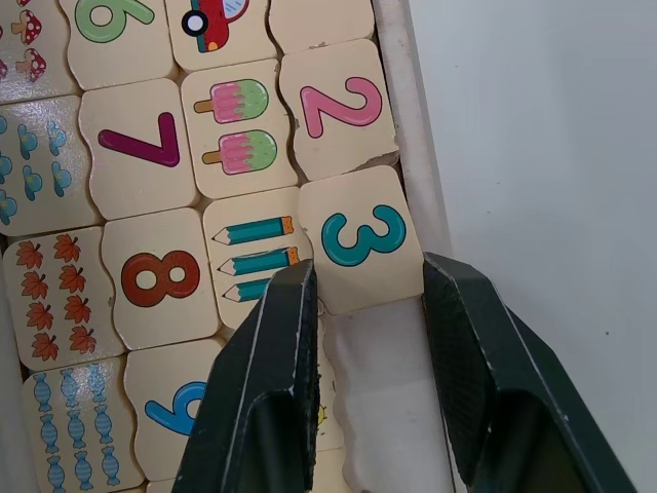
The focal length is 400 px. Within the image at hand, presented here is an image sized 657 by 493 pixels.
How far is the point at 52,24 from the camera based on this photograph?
0.109 metres

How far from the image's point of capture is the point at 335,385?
0.355 ft

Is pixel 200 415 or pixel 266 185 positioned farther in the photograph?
pixel 266 185

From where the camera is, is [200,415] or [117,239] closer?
[200,415]

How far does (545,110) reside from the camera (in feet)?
0.379

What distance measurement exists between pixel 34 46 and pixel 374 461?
0.484 feet

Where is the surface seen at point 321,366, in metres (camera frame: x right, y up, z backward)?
(-0.002, -0.033, -0.108)

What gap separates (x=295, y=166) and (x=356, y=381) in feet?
0.199

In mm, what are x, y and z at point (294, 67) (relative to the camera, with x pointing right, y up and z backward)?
(-10, 47, -108)

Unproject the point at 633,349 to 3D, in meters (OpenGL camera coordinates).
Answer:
(0.088, -0.031, -0.116)

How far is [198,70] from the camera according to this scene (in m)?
0.109

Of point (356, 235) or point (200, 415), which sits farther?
point (356, 235)

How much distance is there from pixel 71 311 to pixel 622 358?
6.14 inches

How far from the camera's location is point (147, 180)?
0.108m

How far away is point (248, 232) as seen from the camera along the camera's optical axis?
108mm

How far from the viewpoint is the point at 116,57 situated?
4.27 inches

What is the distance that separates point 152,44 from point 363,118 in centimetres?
6.1

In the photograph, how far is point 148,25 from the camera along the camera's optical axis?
0.357 ft

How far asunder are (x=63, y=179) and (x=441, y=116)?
0.106m

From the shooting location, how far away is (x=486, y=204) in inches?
4.48

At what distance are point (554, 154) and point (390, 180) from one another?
50 mm
